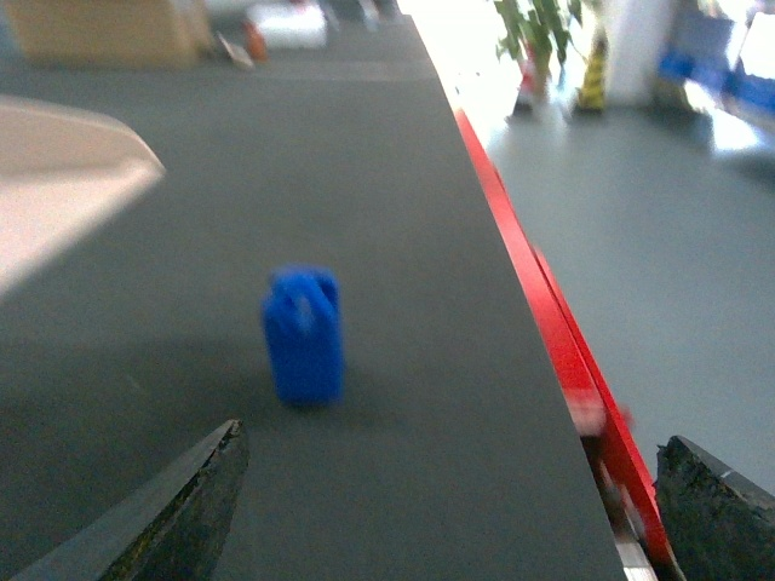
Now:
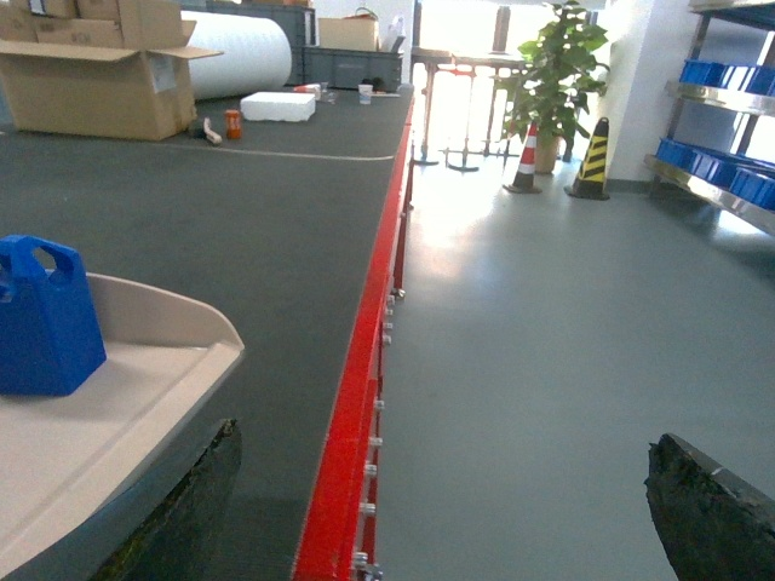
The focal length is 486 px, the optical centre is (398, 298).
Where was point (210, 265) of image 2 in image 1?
[313, 173]
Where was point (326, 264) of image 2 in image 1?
[427, 165]
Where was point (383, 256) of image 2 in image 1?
[478, 155]
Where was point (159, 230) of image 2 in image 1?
[241, 147]
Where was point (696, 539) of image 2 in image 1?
on the gripper
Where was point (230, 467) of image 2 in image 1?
on the gripper
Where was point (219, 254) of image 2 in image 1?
[316, 163]
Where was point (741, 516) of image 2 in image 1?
on the gripper
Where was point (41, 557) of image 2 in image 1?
on the gripper
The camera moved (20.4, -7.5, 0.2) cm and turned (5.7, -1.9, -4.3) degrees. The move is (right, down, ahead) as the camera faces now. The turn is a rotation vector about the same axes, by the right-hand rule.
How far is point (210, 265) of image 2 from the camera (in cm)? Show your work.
Match in image 1: (313, 173)
Lens distortion: small
With the camera's turn undone = (313, 173) rotated by (-5.7, 1.9, 4.3) degrees = (339, 219)
Disparity in x = 339 - 210 = 129 px
Pixels from centre = 339 - 398 = -59 px
Depth = (focal length * move right - pixels from centre * move ahead) / disparity = (486 * 20.4 - (-59) * 0.2) / 129 = (9914.4 - (-11.8)) / 129 = 9926.2 / 129 = 76.9 cm
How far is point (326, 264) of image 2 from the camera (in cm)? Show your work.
Match in image 1: (427, 165)
Lens distortion: small
With the camera's turn undone = (427, 165) rotated by (-5.7, 1.9, 4.3) degrees = (450, 218)
Disparity in x = 450 - 326 = 124 px
Pixels from centre = 450 - 398 = 52 px
Depth = (focal length * move right - pixels from centre * move ahead) / disparity = (486 * 20.4 - 52 * 0.2) / 124 = (9914.4 - 10.4) / 124 = 9904 / 124 = 79.9 cm
